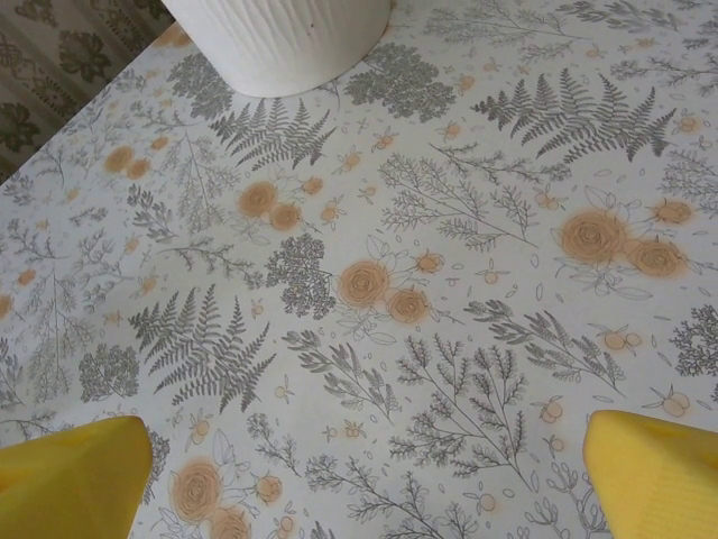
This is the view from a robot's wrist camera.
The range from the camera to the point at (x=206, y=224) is 42.6 cm.
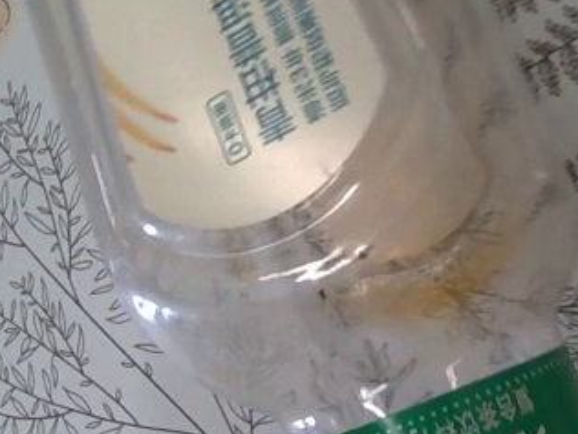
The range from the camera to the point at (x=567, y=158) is 12.0 cm.
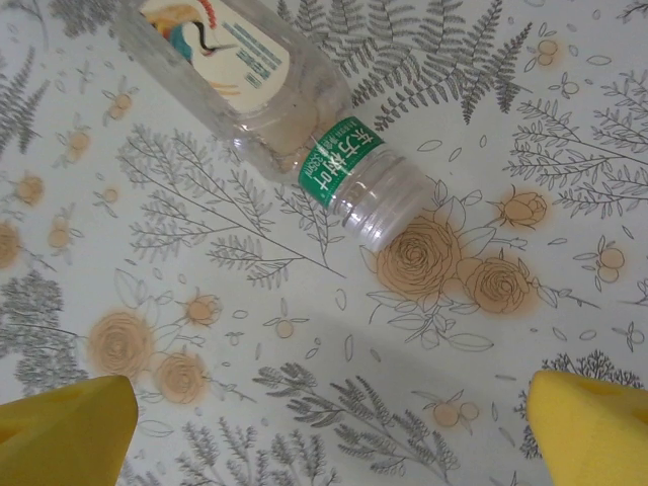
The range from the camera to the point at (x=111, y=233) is 23.1 cm.
